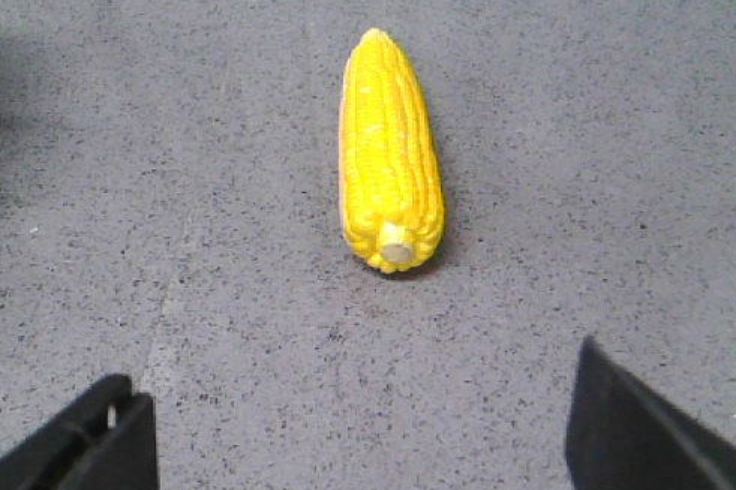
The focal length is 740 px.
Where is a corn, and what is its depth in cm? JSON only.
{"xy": [391, 153], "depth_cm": 35.5}
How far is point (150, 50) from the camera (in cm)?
50.2
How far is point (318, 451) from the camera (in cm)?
30.4
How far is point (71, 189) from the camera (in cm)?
41.3
